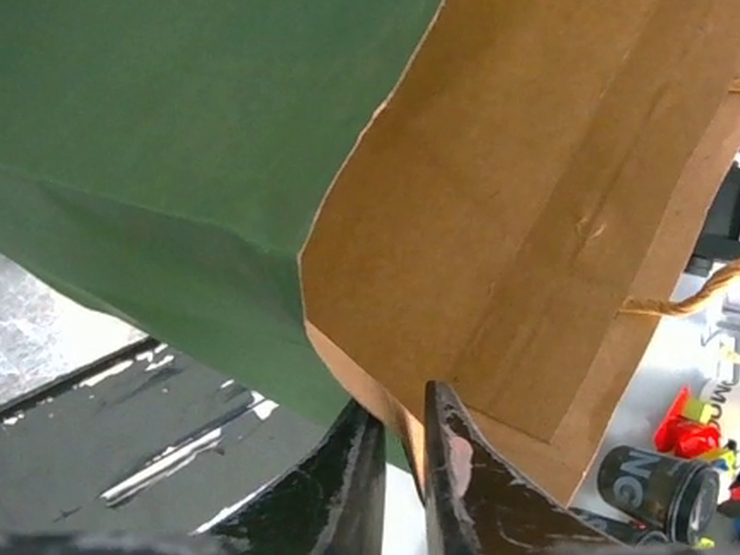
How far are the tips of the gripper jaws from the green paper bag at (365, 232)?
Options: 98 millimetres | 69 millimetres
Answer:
98 millimetres
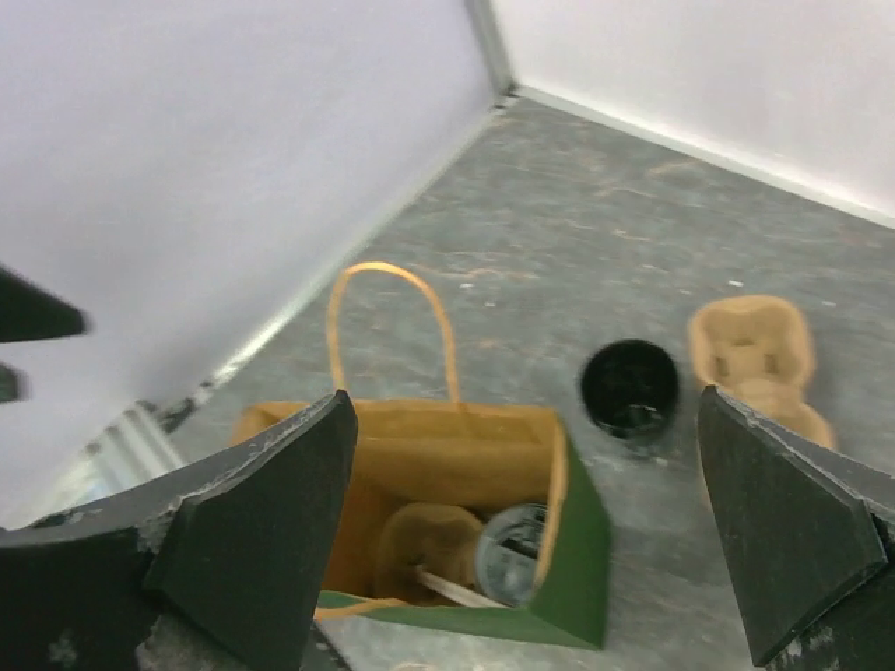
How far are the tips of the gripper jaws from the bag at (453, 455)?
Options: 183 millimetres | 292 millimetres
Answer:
292 millimetres
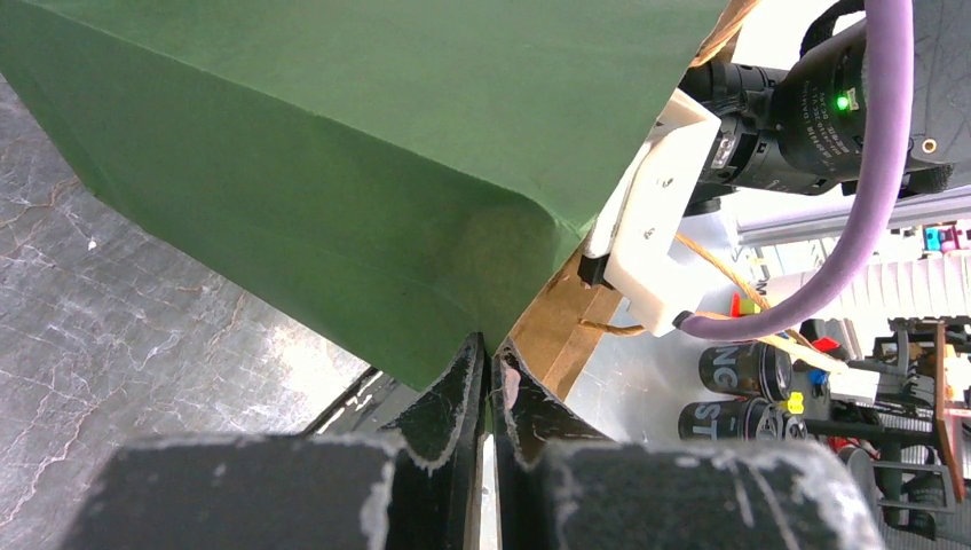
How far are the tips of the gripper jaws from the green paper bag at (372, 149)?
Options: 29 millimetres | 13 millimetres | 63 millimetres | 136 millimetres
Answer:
63 millimetres
